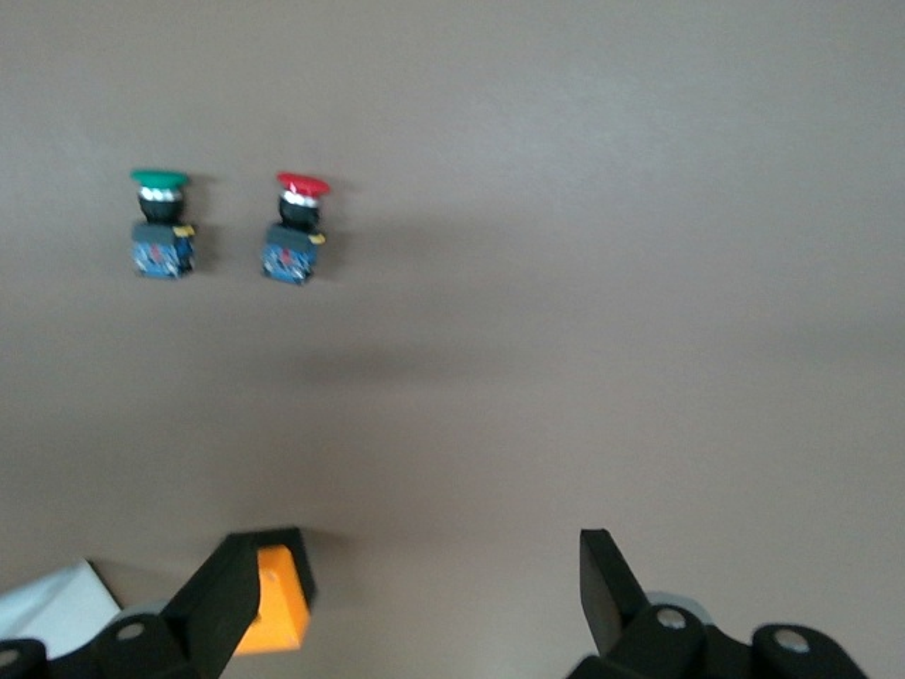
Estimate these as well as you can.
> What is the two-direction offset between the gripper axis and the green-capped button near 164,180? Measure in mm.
left by 201 mm; up by 150 mm
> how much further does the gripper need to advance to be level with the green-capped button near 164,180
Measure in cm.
25.7 cm
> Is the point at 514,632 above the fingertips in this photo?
no
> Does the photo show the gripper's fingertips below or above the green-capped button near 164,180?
below
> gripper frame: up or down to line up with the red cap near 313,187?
up
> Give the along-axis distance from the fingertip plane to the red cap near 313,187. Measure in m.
0.252 m
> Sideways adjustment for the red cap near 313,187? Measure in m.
left by 0.090 m
